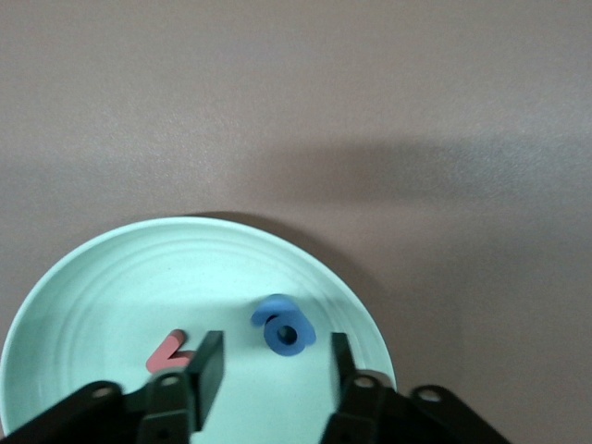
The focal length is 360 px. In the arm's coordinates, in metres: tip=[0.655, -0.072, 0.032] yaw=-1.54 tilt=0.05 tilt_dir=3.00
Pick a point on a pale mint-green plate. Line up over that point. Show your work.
Pale mint-green plate: pixel (194, 275)
Going straight down, the gripper lands at: (279, 341)
Error right in the image ≈ -0.044 m
Error up in the image ≈ 0.033 m
Image right, in the arm's axes = (cos(yaw), sin(yaw)) = (cos(-1.54), sin(-1.54)) = (0.031, -1.000)
Image up, in the arm's axes = (-sin(yaw), cos(yaw)) = (1.000, 0.031)
Move = error right · image right + error up · image up = -0.044 · (0.031, -1.000) + 0.033 · (1.000, 0.031) = (0.032, 0.045) m
Goal = tip + move = (0.655, -0.072) + (0.032, 0.045) = (0.687, -0.027) m
Distance to move = √(0.032² + 0.045²) = 0.055 m
Already lined up (within 0.02 m)? 0.055 ≥ 0.02, so no
